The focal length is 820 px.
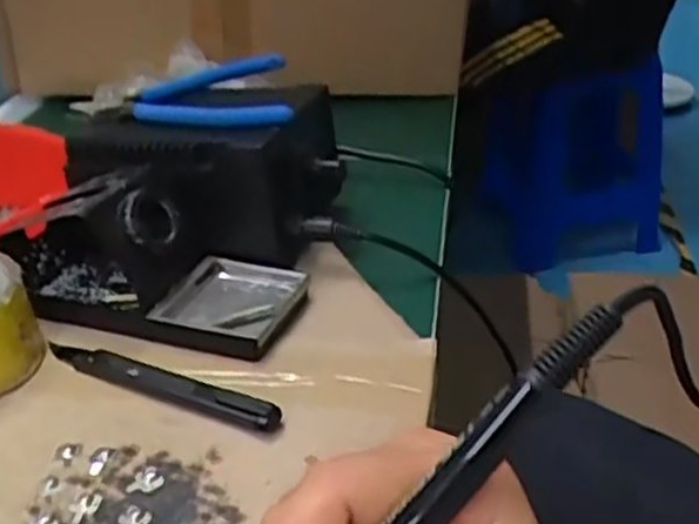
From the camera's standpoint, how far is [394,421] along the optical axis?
0.394 meters

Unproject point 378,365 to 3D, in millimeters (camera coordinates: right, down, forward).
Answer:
(15, 54, 428)

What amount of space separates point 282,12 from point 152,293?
642 millimetres

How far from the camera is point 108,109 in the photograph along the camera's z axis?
1.693 feet

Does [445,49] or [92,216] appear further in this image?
[445,49]

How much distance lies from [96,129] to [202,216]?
84mm

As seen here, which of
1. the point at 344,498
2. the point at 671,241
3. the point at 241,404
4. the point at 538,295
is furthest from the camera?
the point at 671,241

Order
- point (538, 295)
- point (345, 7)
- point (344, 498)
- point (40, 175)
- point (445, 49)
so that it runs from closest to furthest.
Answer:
1. point (344, 498)
2. point (40, 175)
3. point (445, 49)
4. point (345, 7)
5. point (538, 295)

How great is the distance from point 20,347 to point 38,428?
0.051 m

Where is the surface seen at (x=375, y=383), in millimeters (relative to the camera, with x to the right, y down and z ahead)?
(13, 62, 418)

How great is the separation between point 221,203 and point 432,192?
0.185 metres

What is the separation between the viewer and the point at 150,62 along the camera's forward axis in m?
0.737

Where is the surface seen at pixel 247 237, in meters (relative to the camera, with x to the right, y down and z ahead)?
(-0.061, -0.014, 0.490)

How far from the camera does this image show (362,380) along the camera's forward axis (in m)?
0.420

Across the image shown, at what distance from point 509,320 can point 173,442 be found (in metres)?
1.111

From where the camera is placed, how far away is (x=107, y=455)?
1.236 feet

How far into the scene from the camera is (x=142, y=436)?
0.388 m

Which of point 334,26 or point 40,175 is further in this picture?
point 334,26

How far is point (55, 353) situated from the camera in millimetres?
447

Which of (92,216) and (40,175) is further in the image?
(40,175)

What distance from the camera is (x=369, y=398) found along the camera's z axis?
1.346 feet

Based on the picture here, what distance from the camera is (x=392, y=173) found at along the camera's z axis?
2.022 ft

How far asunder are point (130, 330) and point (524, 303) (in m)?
1.066
